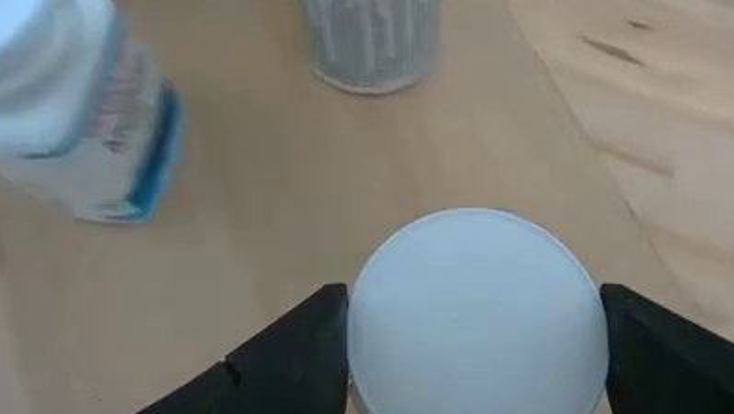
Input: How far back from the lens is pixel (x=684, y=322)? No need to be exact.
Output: 0.08 meters or so.
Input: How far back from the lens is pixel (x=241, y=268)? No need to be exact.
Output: 0.20 meters or so.
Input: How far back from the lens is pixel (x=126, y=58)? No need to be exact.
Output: 0.17 meters or so.
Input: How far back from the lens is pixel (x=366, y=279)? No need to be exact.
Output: 0.10 meters or so.
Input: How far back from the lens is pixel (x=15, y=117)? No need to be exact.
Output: 0.15 meters or so.
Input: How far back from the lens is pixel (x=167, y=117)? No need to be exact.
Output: 0.20 meters or so.
